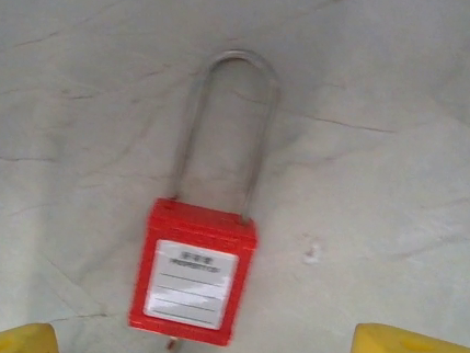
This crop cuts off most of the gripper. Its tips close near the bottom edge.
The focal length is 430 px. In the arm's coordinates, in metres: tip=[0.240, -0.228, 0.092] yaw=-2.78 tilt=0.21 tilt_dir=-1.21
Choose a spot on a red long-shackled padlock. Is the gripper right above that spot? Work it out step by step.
Red long-shackled padlock: pixel (198, 248)
Spot straight below the gripper: (202, 248)
Gap right in the picture ≈ -0.001 m
Gap up in the picture ≈ -0.001 m
Picture right, in the arm's axes = (cos(yaw), sin(yaw)) = (cos(-2.78), sin(-2.78)) = (-0.935, -0.354)
Picture up, in the arm's axes = (-sin(yaw), cos(yaw)) = (0.354, -0.935)
Move = gap right × picture right + gap up × picture up = -0.001 × (-0.935, -0.354) + (-0.001) × (0.354, -0.935) = (0.001, 0.001) m
Goal = tip + move = (0.240, -0.228) + (0.001, 0.001) = (0.241, -0.227) m
Distance to move = √(0.001² + 0.001²) = 0.001 m
Lined up (within 0.02 m)? 0.001 < 0.02, so yes
